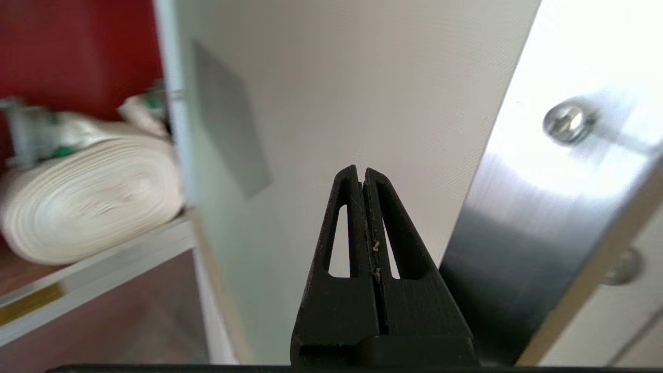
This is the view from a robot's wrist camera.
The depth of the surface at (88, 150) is 21.7 in.
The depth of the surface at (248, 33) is 15.2 in.
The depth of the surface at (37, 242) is 20.9 in.
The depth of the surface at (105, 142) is 22.3 in.
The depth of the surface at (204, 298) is 33.5 in.
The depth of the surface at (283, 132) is 15.0 in.
